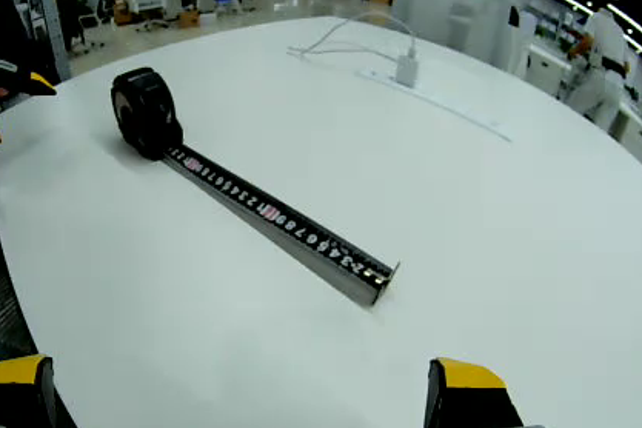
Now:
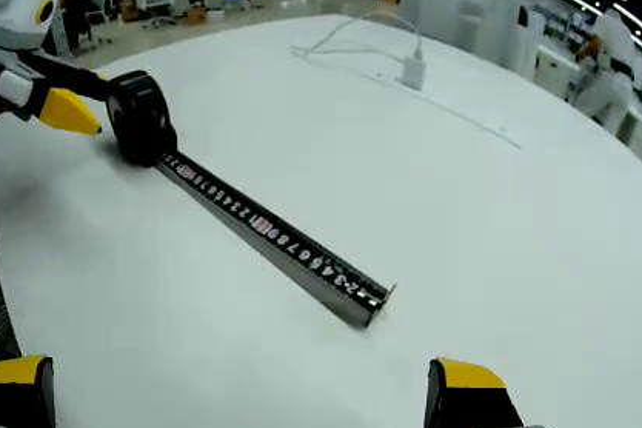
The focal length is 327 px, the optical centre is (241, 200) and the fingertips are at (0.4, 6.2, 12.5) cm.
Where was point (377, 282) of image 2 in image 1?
[382, 262]
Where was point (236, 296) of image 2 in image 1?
[247, 278]
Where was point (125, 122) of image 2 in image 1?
[132, 117]
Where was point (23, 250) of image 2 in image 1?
[29, 241]
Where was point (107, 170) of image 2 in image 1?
[114, 162]
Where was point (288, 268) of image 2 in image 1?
[296, 251]
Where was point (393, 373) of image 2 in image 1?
[399, 348]
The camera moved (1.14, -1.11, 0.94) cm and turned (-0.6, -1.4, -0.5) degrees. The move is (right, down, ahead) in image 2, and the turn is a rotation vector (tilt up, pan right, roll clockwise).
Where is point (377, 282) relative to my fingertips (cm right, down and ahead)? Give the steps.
In image 1: (382, 262)
Lens distortion: large, but it mostly cancels out here
With the camera's turn undone = (382, 262) rotated by (0.6, 1.4, 0.5) degrees = (391, 260)
Disparity in y = 260 − 282 = -22 px
Pixels from centre = 260 − 200 = 60 px
Depth = (focal length × move down − pixels from centre × move ahead) / disparity = (327 × (-1.11) − 60 × 0.94) / (-22) = (-362.97 − 56.4) / (-22) = -419.37 / (-22) = 19.1 cm
Right of the camera ≈ 8.6 cm
Down from the camera ≈ 5.2 cm
From the fingertips = (right, down, depth) − fingertips = (8.6, 5.2, 19.1) − (0.4, 6.2, 12.5) = (8.2, -1.0, 6.6) cm
Is that point where the fingertips would close? no
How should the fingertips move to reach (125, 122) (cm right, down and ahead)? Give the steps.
In image 1: (132, 117)
Lens distortion: small
With the camera's turn undone = (132, 117) rotated by (0.6, 1.4, 0.5) degrees = (141, 113)
Disparity in x = 141 − 125 = 16 px
Pixels from centre = 141 − 241 = -100 px
Depth = (focal length × move right − pixels from centre × move ahead) / disparity = (327 × 1.14 − (-100) × 0.94) / 16 = (372.78 − (-94)) / 16 = 466.78 / 16 = 29.2 cm
Right of the camera ≈ -11.1 cm
Down from the camera ≈ -7.5 cm
From the fingertips = (right, down, depth) − fingertips = (-11.1, -7.5, 29.2) − (0.4, 6.2, 12.5) = (-11.5, -13.7, 16.7) cm
Is that point where the fingertips would close? no
